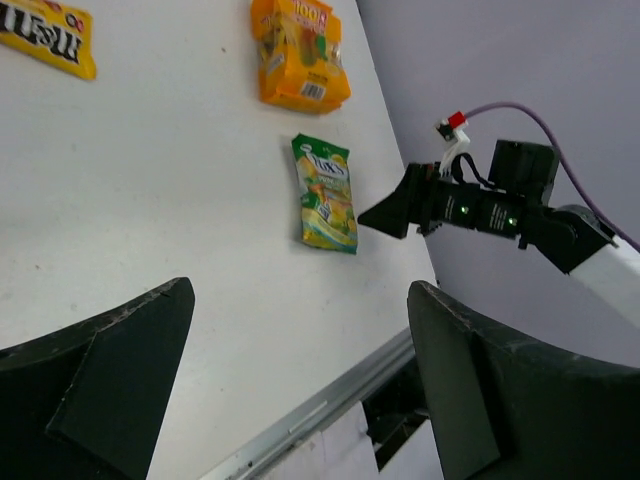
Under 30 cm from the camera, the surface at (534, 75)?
No
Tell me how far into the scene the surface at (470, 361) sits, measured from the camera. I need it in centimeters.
The depth is 9.0 cm.
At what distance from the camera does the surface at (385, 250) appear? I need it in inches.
Around 27.8 in.
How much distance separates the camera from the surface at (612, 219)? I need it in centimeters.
64.6 cm, roughly.
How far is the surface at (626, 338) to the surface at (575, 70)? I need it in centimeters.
That's roughly 46.5 cm.
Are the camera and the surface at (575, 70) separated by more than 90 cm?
No
